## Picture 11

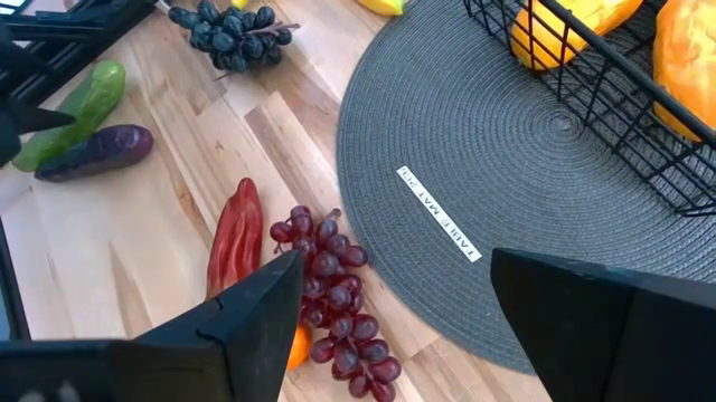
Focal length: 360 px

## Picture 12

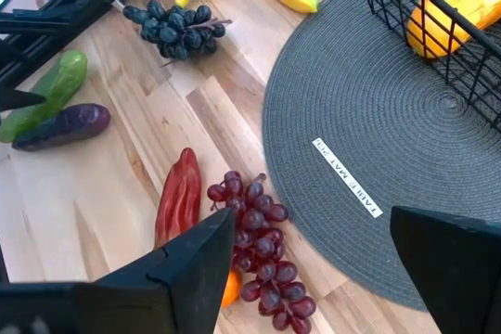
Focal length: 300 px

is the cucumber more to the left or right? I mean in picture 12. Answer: left
